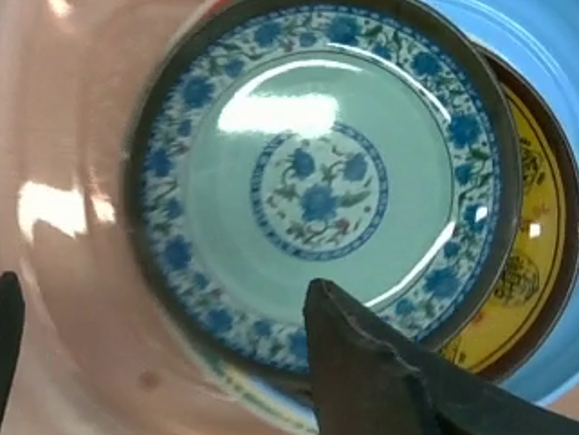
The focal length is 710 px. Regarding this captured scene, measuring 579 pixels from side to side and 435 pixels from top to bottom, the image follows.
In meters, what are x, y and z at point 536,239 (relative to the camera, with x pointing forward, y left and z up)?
(0.288, -0.094, -0.008)

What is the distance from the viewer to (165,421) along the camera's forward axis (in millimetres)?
316

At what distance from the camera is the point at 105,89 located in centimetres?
31.4

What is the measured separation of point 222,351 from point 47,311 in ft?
0.304

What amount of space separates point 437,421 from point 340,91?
208mm

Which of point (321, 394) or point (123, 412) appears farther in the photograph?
point (123, 412)

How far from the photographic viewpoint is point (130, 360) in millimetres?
313

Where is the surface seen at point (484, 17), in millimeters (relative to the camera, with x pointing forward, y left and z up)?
(294, -77, 80)

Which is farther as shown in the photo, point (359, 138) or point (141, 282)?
point (141, 282)

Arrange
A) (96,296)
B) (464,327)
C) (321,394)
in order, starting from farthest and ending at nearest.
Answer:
1. (96,296)
2. (464,327)
3. (321,394)

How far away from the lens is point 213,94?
0.263m

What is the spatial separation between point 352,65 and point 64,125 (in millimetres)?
131

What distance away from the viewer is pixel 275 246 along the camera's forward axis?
0.273 meters

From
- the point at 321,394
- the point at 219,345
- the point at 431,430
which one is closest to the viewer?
the point at 431,430

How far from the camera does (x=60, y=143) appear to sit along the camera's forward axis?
309mm

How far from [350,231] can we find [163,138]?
8.1cm

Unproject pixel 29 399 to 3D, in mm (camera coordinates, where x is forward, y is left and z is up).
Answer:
(303, 116, -82)

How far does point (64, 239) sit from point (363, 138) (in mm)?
138

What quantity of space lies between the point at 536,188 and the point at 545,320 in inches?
1.99

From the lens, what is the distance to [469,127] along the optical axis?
0.281m

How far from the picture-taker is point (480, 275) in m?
0.282

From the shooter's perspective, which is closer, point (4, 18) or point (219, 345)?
point (219, 345)

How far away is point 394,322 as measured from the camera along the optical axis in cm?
28.2
